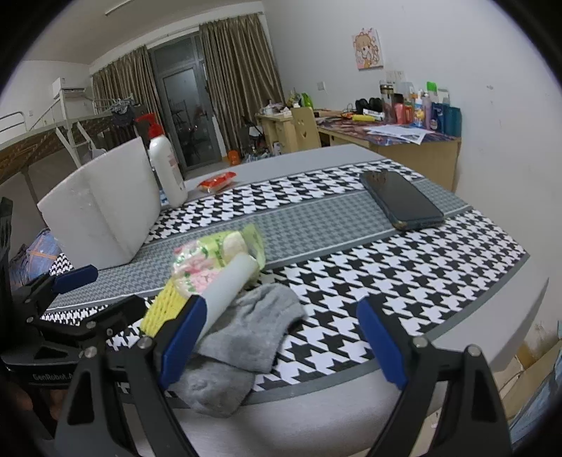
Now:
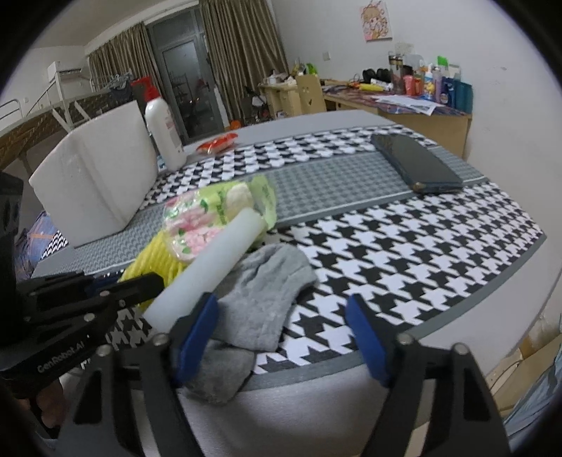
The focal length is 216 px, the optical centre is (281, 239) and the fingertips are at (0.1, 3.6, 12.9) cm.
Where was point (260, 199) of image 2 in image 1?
[252, 244]
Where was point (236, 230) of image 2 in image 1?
[232, 272]
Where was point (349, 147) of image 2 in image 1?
[339, 186]
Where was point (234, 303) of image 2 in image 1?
[235, 333]
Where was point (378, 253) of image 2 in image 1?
[360, 289]
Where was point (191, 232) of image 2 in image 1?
[195, 275]
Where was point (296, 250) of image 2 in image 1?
[288, 289]
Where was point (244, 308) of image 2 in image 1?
[244, 337]
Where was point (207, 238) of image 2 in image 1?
[209, 278]
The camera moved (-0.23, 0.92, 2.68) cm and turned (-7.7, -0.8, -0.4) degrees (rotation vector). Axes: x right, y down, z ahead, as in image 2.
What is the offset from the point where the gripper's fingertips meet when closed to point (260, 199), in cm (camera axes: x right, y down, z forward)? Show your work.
In image 1: (252, 244)
Lens distortion: small
Without the rotation = (252, 244) rotated by (7.7, 0.8, 0.4) degrees = (255, 215)
Shift in y = 215 − 199 = 16 px
Pixels from centre = 215 − 239 = -24 px
Depth = (focal length × move down − pixels from centre × move ahead) / shift = (216 × 0.92 − (-24) × 2.68) / 16 = (198.72 − (-64.32)) / 16 = 263.04 / 16 = 16.4 cm
Right of the camera = (x − centre x) × depth / focal length = (260 − 281) × 16.4 / 216 = -1.6 cm
Down from the camera = (y − centre y) × depth / focal length = (199 − 239) × 16.4 / 216 = -3.0 cm
From the fingertips = (right, down, depth) − fingertips = (-1.6, -3.0, 16.4) − (0.1, 3.6, 12.9) = (-1.7, -6.6, 3.5) cm
Between the fingers? no
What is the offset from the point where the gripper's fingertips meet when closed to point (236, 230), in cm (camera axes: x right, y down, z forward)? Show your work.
In image 1: (232, 272)
Lens distortion: too large to triangulate
Depth ≈ 14.7 cm
Right of the camera = (x − centre x) × depth / focal length = (236 − 281) × 14.7 / 216 = -3.1 cm
Down from the camera = (y − centre y) × depth / focal length = (230 − 239) × 14.7 / 216 = -0.6 cm
From the fingertips = (right, down, depth) − fingertips = (-3.1, -0.6, 14.7) − (0.1, 3.6, 12.9) = (-3.2, -4.2, 1.8) cm
Between the fingers? no
